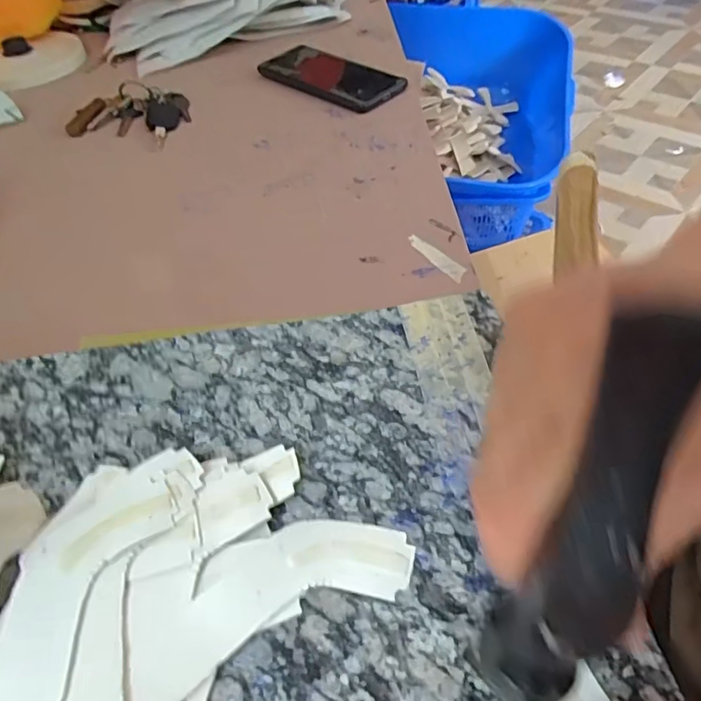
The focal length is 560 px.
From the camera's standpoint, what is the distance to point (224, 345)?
0.320 meters

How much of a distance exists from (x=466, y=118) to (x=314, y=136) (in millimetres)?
790

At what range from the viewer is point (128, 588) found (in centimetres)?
21.3

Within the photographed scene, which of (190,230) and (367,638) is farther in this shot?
(190,230)

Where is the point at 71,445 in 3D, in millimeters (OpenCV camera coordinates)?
(-140, 48, 279)

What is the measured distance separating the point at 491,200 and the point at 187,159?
745 millimetres

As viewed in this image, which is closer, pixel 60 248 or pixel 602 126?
pixel 60 248

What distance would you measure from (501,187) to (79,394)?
0.967 m

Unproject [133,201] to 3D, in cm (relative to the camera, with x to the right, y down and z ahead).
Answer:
(-18.8, -12.9, 48.6)

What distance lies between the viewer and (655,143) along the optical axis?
1.666 meters

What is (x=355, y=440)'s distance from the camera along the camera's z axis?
0.273m

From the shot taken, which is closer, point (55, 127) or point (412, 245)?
point (412, 245)

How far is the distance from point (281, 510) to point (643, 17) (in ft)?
8.778

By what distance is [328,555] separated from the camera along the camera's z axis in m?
0.233

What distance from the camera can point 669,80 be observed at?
1894mm

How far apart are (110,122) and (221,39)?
18.8 centimetres

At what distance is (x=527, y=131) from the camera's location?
125.7 cm

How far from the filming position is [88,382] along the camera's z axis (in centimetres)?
30.6

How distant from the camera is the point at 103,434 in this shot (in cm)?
28.3

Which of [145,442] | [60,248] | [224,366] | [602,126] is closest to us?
[145,442]

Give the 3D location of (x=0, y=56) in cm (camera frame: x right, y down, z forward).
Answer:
(-42.7, -35.9, 68.1)

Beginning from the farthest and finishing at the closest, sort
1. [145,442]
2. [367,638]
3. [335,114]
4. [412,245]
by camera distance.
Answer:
[335,114]
[412,245]
[145,442]
[367,638]

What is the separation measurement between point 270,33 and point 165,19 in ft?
0.407
